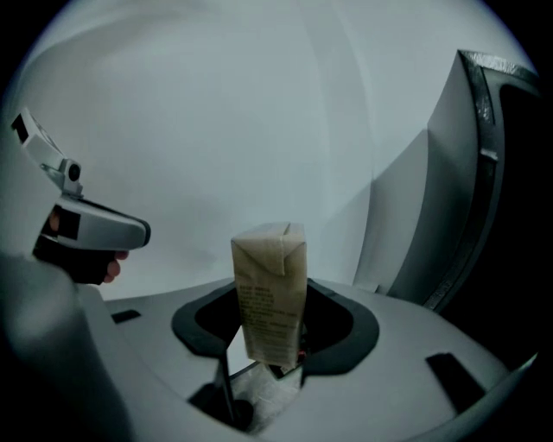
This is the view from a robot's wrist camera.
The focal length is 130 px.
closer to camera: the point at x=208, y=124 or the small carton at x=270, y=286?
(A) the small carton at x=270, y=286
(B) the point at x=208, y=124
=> (A)
